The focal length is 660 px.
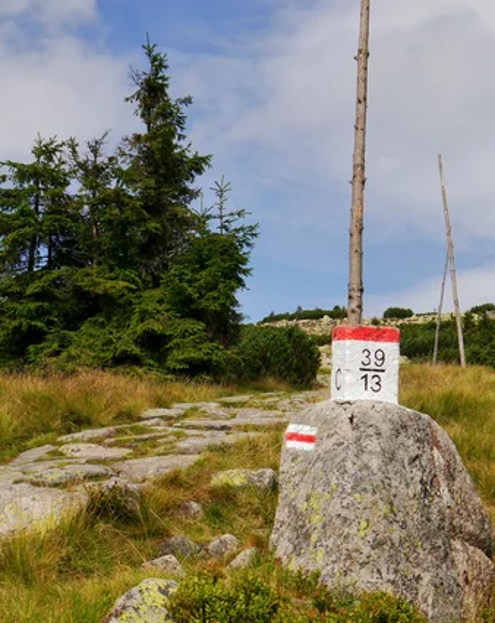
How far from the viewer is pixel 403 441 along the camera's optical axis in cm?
466

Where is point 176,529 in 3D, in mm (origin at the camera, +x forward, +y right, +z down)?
(5776, -614, 1867)

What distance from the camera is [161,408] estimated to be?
11680 millimetres

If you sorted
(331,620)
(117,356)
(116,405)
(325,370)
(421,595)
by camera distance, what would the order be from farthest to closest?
(325,370) → (117,356) → (116,405) → (421,595) → (331,620)

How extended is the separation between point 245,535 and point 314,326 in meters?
49.0

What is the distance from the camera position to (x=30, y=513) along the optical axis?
5.37m

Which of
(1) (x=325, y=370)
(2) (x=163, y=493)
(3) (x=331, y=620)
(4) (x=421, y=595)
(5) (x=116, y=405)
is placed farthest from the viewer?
(1) (x=325, y=370)

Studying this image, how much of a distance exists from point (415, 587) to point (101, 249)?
15.4 meters

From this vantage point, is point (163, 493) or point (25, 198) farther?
point (25, 198)

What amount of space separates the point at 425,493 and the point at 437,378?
12767 mm

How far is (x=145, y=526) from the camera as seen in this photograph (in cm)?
565

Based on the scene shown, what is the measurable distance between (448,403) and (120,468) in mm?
5758

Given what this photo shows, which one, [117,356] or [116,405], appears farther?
[117,356]

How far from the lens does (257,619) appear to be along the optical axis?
3.77m

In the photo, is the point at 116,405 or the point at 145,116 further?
the point at 145,116

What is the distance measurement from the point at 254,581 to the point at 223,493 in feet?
7.88

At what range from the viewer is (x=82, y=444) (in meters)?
8.59

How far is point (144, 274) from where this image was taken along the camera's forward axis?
1852 centimetres

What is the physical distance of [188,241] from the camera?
1930cm

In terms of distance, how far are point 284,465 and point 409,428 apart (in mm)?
976

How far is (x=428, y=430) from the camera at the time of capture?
4952 mm

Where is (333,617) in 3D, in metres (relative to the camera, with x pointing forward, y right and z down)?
(3.65, 0.45, 1.63)

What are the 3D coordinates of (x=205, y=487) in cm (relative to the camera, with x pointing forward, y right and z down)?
(655, -41, 171)
